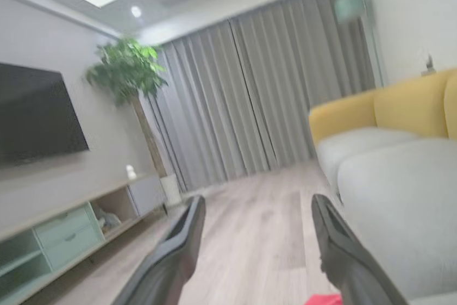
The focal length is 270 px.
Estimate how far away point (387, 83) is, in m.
2.903
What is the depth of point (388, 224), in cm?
71.0
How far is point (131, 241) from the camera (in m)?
2.346
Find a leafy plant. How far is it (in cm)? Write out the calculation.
Pixel: (125, 75)
Edges: (87, 79), (157, 63)
Apparent size = √((157 - 87)² + (79 - 63)²) = 72 px
Actual size ≈ 75.7 cm
Distance = focal length × actual size / apparent size = 270 × 75.7 / 72 = 283.9 cm
